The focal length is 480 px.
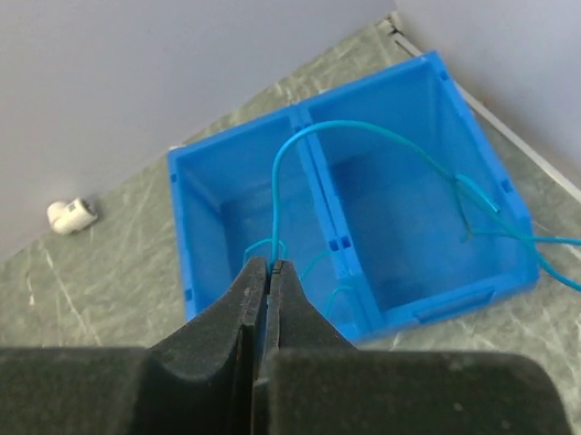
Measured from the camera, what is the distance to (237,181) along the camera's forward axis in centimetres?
57.5

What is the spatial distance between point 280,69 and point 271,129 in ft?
0.65

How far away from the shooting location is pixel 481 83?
59.5 cm

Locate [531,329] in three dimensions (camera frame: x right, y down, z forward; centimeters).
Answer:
(22.5, 10.5, 44.7)

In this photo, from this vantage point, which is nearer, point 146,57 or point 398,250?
point 398,250

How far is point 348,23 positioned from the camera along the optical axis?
66.8 centimetres

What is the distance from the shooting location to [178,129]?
66.6 centimetres

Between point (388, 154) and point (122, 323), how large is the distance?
378 millimetres

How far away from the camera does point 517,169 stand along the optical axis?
52.2 cm

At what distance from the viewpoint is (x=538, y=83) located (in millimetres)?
493

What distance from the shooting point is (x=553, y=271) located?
460 mm

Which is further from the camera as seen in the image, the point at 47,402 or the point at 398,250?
the point at 398,250

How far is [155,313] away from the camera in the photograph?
56.9 centimetres

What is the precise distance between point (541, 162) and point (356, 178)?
0.673 ft

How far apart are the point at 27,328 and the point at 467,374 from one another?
69.3 centimetres

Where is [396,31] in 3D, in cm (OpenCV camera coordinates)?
(15.2, -26.8, 68.2)

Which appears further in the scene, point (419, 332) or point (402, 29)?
point (402, 29)

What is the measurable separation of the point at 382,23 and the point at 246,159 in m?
0.31

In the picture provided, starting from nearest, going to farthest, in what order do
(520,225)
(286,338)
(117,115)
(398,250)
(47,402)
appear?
(47,402) → (286,338) → (520,225) → (398,250) → (117,115)

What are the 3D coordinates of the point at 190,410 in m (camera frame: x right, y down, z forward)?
(-0.010, 0.019, 0.046)

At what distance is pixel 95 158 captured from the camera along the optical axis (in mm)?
637

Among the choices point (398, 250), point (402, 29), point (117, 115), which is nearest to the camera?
point (398, 250)

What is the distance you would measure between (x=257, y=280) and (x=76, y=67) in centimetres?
51.4
